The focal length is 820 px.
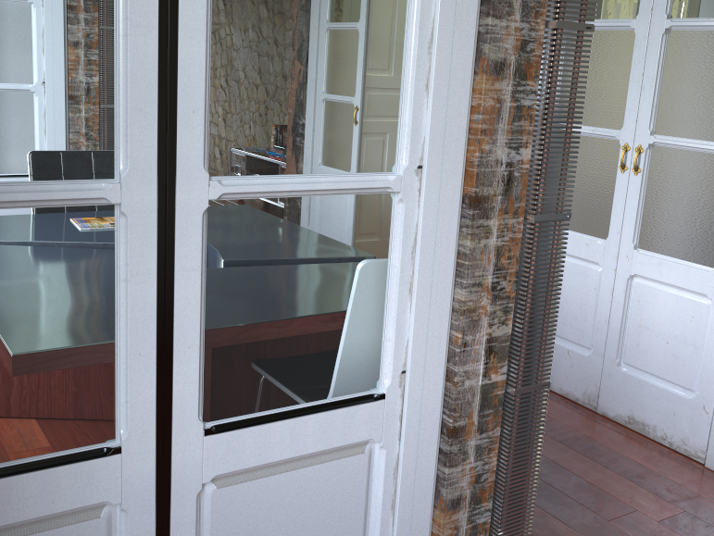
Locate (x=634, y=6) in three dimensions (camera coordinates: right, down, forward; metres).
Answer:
(1.08, -1.02, 3.19)

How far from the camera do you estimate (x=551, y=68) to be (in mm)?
1666

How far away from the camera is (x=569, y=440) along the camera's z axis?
3.23 meters

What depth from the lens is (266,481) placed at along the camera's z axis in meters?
1.59

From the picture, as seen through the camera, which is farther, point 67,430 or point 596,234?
point 596,234

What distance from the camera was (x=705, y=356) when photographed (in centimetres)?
305

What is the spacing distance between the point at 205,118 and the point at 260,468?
0.68 metres

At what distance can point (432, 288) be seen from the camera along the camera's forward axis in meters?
1.68

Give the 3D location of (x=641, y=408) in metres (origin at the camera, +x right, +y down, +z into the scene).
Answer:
(1.14, 0.56, 3.31)

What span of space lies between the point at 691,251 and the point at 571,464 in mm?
909

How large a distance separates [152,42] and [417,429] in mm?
958

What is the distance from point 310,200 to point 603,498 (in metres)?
1.84

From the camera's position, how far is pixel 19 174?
121 cm

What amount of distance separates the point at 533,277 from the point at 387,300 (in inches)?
14.0

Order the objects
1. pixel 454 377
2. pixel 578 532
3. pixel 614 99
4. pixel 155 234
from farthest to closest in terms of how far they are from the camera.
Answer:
pixel 614 99 > pixel 578 532 > pixel 454 377 > pixel 155 234

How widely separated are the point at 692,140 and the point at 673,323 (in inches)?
27.4

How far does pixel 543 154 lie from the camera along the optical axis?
173 centimetres

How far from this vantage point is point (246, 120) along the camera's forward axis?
1.39 metres

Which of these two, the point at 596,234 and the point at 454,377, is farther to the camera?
the point at 596,234

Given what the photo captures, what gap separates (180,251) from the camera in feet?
4.48

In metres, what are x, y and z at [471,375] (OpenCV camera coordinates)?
(0.25, 0.23, 1.78)

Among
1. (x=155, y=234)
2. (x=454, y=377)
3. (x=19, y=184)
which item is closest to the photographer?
(x=19, y=184)

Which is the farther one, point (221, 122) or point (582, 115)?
point (582, 115)
